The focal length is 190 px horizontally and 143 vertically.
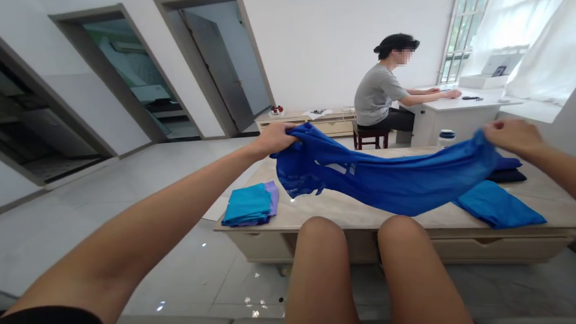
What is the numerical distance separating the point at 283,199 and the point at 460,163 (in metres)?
0.687

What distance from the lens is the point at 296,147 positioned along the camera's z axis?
0.438 meters

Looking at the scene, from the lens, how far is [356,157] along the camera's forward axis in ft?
1.560

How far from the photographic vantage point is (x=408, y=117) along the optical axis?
1427 millimetres

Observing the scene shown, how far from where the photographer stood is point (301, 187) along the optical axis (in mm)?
633

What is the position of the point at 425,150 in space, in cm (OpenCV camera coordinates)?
(98.9, -10.9, 125.4)

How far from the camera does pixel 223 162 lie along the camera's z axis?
321 mm

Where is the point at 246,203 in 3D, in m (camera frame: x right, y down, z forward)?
(-0.157, 0.217, 0.825)

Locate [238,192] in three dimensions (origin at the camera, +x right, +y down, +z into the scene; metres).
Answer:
(-0.205, 0.175, 0.909)

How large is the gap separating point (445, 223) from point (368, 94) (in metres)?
1.233

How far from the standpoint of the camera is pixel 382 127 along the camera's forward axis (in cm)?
146.7

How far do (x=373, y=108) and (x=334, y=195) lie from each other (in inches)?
40.90

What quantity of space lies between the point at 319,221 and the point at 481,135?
0.483 metres

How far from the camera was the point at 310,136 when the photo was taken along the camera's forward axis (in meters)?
0.419

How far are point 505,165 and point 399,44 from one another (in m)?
1.205

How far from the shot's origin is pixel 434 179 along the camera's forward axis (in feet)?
1.525

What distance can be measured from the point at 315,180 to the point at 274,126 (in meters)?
0.259

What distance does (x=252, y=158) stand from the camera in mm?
367
